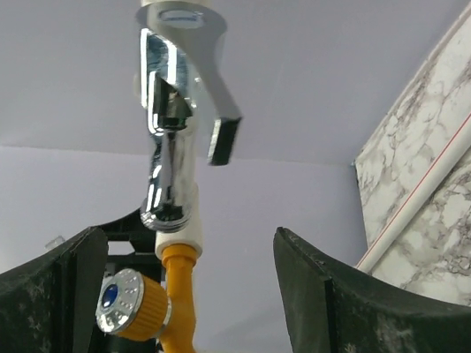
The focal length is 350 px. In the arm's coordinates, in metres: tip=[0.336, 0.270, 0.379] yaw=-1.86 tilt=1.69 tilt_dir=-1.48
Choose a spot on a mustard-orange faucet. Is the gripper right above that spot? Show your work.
Mustard-orange faucet: pixel (180, 319)
Spot straight below the gripper: right of the picture
Offset right in the picture ≈ -0.035 m
Offset up in the picture ≈ 0.091 m
Picture right, in the arm's axes = (cos(yaw), sin(yaw)) = (cos(-1.86), sin(-1.86)) = (-0.285, -0.958)
Picture up, in the arm's axes = (-sin(yaw), cos(yaw)) = (0.958, -0.285)
Move = offset right * picture right + offset up * picture up = -0.035 * (-0.285, -0.958) + 0.091 * (0.958, -0.285) = (0.097, 0.008) m
New position = tip + move = (0.336, 0.270) + (0.097, 0.008) = (0.433, 0.278) m
Distance to move = sqrt(0.097^2 + 0.008^2) = 0.097 m
Lined up (within 0.02 m)? 0.097 >= 0.02, so no
